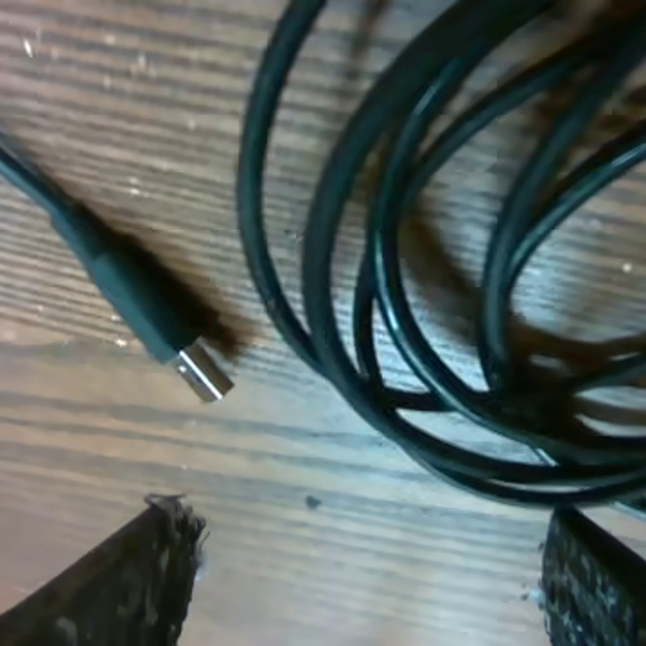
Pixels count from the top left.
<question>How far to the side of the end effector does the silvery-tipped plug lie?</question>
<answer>3.8 cm to the left</answer>
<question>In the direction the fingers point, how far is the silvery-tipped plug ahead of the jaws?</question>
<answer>approximately 3.7 cm</answer>
